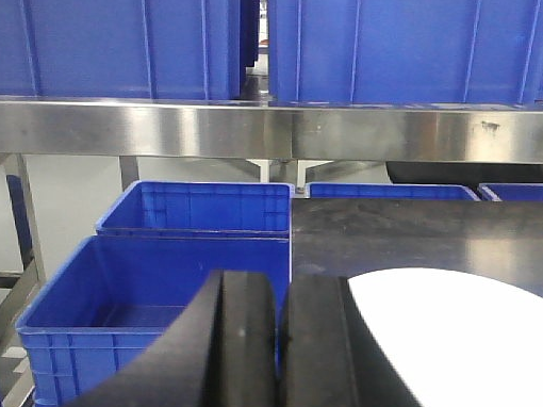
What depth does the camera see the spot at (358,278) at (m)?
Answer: 0.399
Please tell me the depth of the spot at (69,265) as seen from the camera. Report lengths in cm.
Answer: 104.9
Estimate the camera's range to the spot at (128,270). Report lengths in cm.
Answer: 118.5
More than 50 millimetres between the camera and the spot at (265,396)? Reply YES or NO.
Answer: YES
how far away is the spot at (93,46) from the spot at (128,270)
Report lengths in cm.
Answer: 69.0
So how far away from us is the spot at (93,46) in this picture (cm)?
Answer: 59.0
